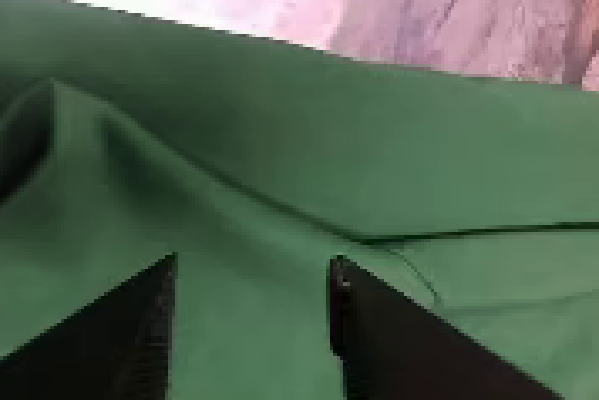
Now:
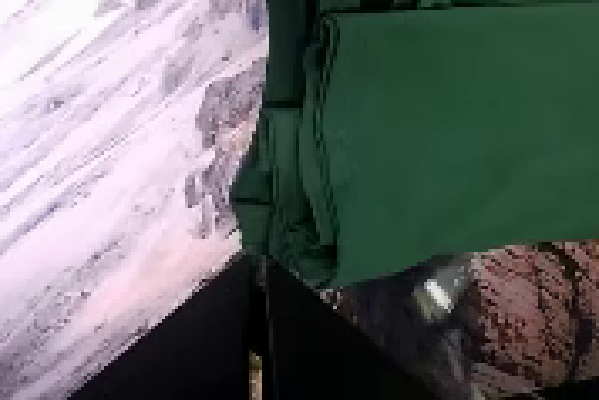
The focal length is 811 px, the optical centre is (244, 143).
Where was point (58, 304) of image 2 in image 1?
out of view
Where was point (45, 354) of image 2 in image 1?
out of view
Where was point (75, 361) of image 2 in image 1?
out of view
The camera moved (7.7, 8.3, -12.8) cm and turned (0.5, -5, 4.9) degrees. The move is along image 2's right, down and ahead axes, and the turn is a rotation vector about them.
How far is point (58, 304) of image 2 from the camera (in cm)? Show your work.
Same point in image 1: out of view, so can't triangulate
Estimated depth ≈ 46.0 cm
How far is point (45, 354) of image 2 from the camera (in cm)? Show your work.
Same point in image 1: out of view, so can't triangulate
Estimated depth ≈ 46.2 cm
